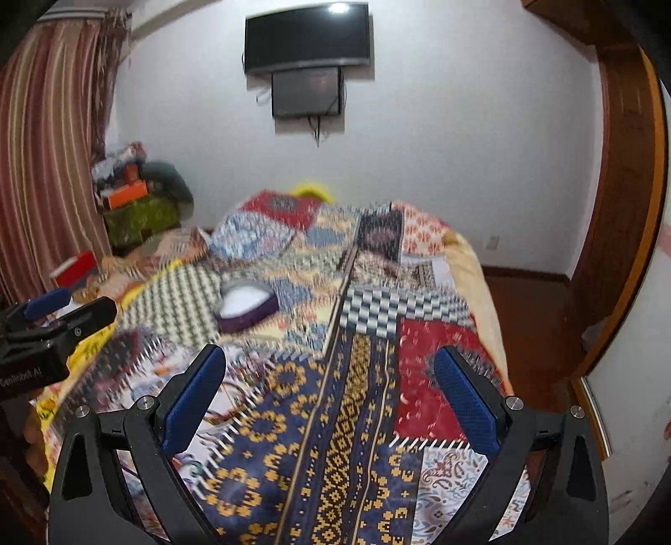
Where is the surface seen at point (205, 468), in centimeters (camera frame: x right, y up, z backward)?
(-9.4, -14.9, -14.4)

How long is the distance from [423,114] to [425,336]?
1370mm

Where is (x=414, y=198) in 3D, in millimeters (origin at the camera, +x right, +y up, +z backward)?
(532, 480, -1469)

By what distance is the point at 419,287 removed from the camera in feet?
1.557

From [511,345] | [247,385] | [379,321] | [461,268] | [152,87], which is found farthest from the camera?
[152,87]

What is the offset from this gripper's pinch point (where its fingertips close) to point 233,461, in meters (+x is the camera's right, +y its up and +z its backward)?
(-0.073, -0.106, -0.025)

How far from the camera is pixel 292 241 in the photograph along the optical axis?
2.405ft

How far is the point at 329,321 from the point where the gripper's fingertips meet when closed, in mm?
225

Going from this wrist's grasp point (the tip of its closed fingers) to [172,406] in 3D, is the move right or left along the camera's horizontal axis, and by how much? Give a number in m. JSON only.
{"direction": "left", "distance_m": 0.052}

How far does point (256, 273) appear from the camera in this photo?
0.491m

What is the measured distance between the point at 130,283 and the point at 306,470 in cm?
97.9

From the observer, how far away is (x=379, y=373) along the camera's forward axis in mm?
294

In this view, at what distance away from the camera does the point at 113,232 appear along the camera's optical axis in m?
1.369

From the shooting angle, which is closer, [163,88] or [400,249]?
[400,249]

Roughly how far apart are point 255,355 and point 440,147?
1493 mm

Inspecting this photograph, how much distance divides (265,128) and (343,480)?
1664mm

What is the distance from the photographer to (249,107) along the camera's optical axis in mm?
1305

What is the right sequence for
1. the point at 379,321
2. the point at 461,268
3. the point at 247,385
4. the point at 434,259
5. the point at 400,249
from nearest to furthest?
the point at 247,385 < the point at 379,321 < the point at 461,268 < the point at 434,259 < the point at 400,249

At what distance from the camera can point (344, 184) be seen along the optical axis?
4.918 ft

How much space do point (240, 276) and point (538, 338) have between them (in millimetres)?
1573

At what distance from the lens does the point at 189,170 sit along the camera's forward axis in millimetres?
1560

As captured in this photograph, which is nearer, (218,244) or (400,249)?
(218,244)

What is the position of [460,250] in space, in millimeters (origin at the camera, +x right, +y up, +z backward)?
(383, 77, -670)

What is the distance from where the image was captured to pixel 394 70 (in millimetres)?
1074

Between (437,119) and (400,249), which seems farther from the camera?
(437,119)

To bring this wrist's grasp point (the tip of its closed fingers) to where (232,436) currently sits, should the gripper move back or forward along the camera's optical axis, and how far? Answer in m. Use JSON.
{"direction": "forward", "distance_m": 0.050}

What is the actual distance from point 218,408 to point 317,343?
148mm
